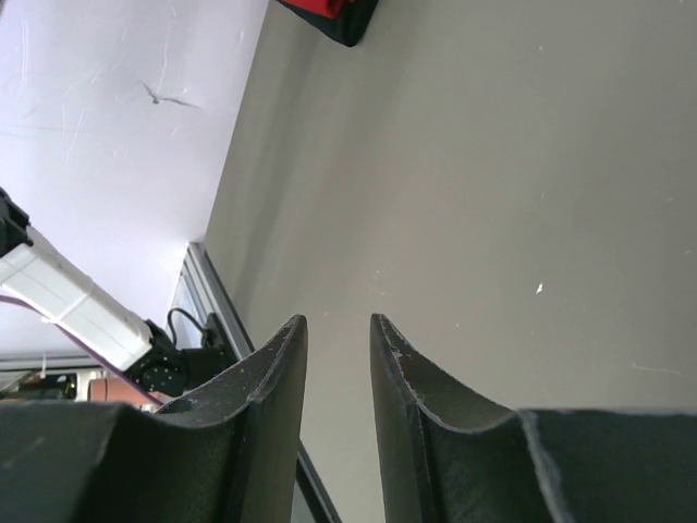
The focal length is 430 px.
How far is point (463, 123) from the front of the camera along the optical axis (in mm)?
326

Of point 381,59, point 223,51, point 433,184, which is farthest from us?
point 223,51

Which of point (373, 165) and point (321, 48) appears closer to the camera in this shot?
point (373, 165)

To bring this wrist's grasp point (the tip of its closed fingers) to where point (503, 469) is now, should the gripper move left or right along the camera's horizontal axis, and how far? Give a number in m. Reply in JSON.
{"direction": "right", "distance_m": 0.017}

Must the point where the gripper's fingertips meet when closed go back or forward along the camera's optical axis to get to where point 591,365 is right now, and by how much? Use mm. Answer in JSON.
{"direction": "forward", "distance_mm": 91}

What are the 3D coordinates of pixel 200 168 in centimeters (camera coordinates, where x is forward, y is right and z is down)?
(78.9, -27.3, -17.9)

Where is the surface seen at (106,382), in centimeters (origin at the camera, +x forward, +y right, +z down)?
(80.2, -46.0, 22.4)

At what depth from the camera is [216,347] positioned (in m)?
0.654

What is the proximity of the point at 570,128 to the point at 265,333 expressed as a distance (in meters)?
0.435

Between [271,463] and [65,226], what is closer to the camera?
[271,463]

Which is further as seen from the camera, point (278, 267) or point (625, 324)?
point (278, 267)

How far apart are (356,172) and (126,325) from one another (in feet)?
1.133

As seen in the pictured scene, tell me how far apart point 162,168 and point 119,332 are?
0.348 m

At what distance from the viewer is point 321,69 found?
0.497 m

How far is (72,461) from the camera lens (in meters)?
0.031

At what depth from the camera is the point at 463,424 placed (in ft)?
0.203

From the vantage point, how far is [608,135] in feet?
0.791

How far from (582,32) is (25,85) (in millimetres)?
703

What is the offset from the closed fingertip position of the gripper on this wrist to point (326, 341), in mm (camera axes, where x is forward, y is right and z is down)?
(305, -20, 61)

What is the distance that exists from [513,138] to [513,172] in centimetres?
2.4

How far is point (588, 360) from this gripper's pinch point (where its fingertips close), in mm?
172

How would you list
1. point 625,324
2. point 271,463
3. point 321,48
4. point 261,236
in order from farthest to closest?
point 261,236
point 321,48
point 625,324
point 271,463

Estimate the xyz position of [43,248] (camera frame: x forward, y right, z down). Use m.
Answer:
(0.452, -0.327, -0.017)

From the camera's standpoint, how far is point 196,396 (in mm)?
80

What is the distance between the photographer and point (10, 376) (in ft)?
2.703

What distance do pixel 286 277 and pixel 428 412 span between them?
470mm

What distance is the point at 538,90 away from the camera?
10.91 inches
